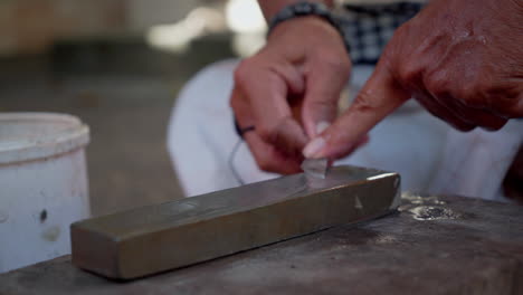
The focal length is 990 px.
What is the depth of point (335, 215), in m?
0.62
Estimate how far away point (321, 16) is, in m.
0.82
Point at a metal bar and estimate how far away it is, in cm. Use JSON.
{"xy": [229, 220], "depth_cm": 57.8}
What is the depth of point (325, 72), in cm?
76.2
